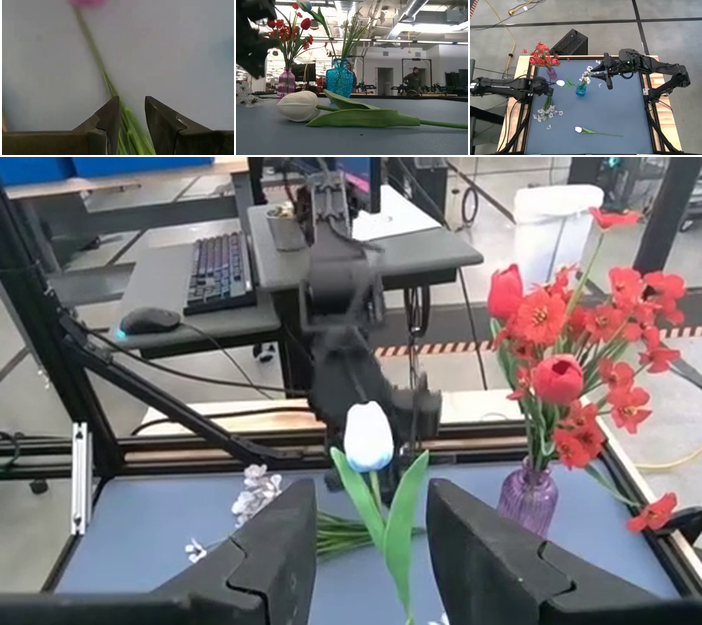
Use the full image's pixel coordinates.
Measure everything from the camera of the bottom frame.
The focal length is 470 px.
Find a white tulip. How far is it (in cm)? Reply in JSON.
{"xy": [365, 436], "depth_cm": 40.9}
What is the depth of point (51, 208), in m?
2.49
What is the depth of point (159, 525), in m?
0.64
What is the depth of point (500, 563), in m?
0.07
